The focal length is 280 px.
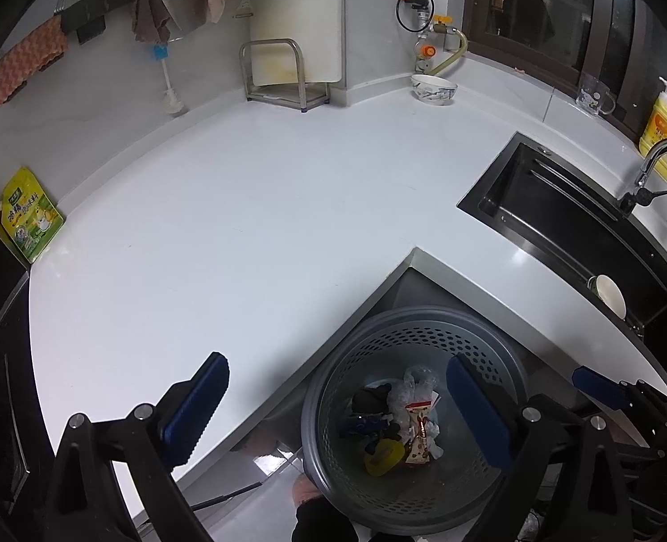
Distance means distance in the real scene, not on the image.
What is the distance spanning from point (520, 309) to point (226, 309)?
0.949ft

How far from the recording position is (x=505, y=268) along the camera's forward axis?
25.9cm

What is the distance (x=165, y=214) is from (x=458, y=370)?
0.388m

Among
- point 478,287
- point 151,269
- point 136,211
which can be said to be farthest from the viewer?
point 136,211

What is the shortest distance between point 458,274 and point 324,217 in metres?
0.159

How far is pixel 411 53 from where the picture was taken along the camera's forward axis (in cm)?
56.2

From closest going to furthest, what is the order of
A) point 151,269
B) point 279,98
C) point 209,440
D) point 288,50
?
point 209,440, point 151,269, point 288,50, point 279,98

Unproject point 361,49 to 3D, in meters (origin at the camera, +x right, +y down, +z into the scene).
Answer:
(0.057, -0.483, 0.451)

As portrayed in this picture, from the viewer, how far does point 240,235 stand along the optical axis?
29.4 centimetres

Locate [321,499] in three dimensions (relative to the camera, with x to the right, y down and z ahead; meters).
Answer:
(-0.042, 0.696, 0.619)

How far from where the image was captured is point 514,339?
25.8 centimetres

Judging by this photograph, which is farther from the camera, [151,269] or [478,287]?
[151,269]

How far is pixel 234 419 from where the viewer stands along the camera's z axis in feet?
0.593

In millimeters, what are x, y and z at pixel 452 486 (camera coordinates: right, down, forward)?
(155, 280, 249)

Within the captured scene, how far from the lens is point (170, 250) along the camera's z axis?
287mm

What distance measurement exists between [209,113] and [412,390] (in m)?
0.745

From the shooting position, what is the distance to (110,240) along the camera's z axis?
307mm

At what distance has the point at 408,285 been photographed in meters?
0.322

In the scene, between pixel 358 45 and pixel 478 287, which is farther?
pixel 358 45

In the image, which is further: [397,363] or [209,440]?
[397,363]

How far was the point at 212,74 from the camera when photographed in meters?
0.477

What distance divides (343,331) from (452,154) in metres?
0.350

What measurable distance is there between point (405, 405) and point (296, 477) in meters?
0.633
